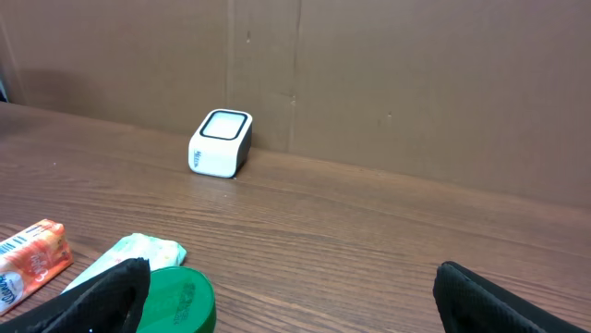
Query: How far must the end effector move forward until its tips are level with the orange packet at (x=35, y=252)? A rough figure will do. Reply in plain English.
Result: Along the tool axis, the orange packet at (x=35, y=252) sits beyond the tool tip by 15 cm.
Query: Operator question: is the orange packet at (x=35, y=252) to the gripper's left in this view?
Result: Yes
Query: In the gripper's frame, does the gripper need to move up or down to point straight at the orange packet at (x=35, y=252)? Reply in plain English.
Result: In the gripper's own frame, pointing straight at the orange packet at (x=35, y=252) requires the gripper to move down.
